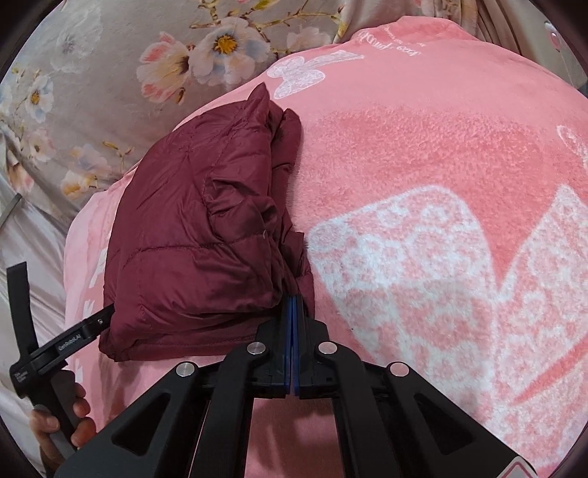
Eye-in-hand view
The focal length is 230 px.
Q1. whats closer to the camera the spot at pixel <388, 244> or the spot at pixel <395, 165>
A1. the spot at pixel <388, 244>

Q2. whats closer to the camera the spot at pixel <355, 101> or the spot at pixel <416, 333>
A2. the spot at pixel <416, 333>

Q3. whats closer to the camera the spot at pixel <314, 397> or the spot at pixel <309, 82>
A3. the spot at pixel <314, 397>

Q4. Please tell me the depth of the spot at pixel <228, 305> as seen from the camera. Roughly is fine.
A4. 4 inches

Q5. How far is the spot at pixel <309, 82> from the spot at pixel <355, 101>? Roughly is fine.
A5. 6 inches

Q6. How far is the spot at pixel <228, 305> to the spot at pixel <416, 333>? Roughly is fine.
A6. 4 inches

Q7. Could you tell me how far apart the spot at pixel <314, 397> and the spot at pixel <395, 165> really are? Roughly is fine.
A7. 6 inches

